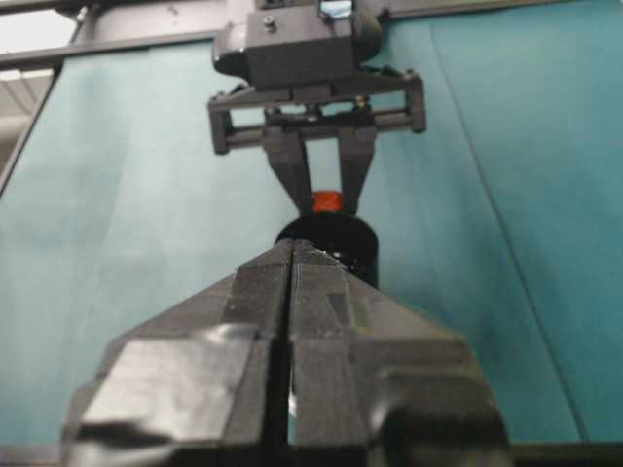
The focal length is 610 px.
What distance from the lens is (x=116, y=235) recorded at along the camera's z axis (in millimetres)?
541

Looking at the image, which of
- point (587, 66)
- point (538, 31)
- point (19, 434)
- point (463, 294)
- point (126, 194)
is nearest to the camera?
point (19, 434)

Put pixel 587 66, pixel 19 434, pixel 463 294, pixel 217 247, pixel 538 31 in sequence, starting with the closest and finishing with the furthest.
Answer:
pixel 19 434, pixel 463 294, pixel 217 247, pixel 587 66, pixel 538 31

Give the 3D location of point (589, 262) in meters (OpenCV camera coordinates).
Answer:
(0.206, 0.000, 0.470)

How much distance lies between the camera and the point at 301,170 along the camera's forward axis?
411mm

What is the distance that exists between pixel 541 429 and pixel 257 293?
1.105 ft

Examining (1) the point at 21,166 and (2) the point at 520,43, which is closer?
(1) the point at 21,166

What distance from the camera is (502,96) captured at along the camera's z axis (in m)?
0.647

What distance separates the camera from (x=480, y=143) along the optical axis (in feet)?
1.942

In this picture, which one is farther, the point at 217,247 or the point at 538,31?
the point at 538,31

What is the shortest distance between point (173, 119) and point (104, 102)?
0.103 meters

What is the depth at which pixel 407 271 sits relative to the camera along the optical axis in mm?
480

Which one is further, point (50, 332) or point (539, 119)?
point (539, 119)

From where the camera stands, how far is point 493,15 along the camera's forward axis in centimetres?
78.8

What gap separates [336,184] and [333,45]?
0.815 ft

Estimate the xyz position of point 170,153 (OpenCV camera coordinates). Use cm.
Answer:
(-15.7, -11.2, 62.5)

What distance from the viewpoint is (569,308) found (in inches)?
17.34

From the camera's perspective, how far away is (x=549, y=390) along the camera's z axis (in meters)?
0.394

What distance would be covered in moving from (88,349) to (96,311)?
3.7 cm

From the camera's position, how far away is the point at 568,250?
48.1 cm

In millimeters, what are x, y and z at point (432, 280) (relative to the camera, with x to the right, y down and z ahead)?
(84, 14, 472)

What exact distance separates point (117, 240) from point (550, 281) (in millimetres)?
363

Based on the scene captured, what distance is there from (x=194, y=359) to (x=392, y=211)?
0.478m
